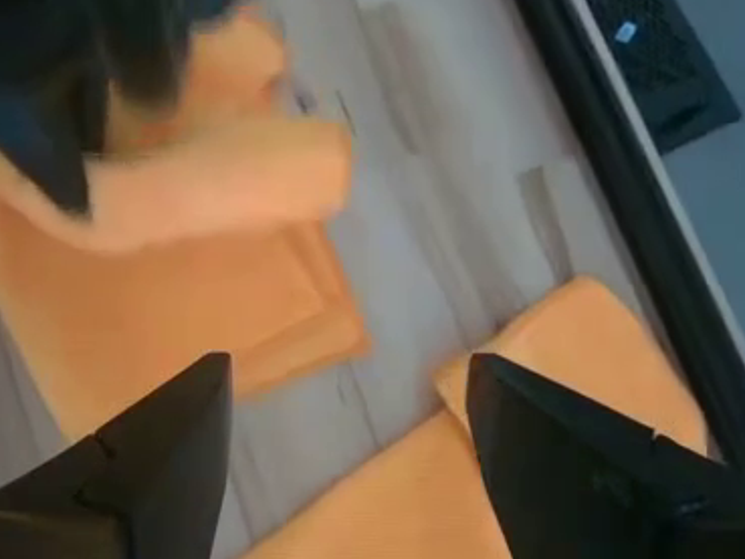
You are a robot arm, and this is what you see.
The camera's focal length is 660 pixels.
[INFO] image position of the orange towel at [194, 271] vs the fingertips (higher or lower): higher
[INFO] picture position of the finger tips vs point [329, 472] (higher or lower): higher
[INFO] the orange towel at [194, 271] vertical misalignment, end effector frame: 5.9 centimetres down
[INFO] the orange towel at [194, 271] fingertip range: 21.8 centimetres
